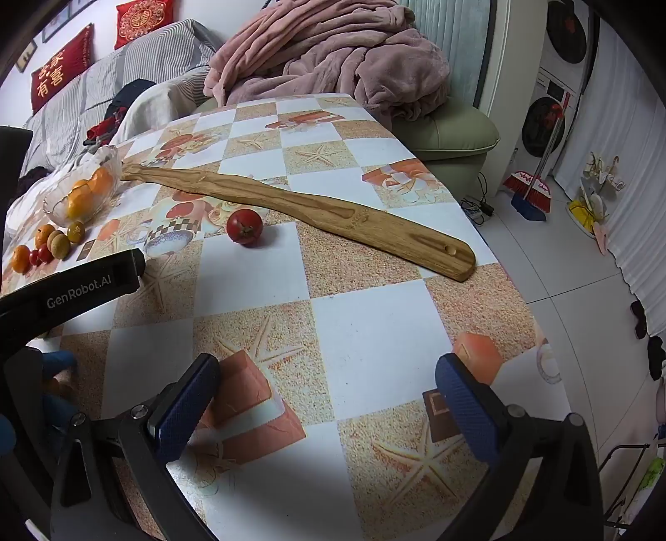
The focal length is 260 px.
From the camera's point of view, which is nearer: the surface at (198, 358) or the surface at (495, 241)?
Answer: The surface at (198, 358).
How far away from the viewer does the surface at (216, 152) sit?
Answer: 25.0cm.
Estimate how far from the lens the surface at (284, 111) is.
Answer: 31.7cm.
Report the depth value at the surface at (183, 214).
Answer: 18.2cm.
Of the surface at (350, 250) and the surface at (116, 218), which sits deeper in the scene?
Answer: The surface at (116, 218).
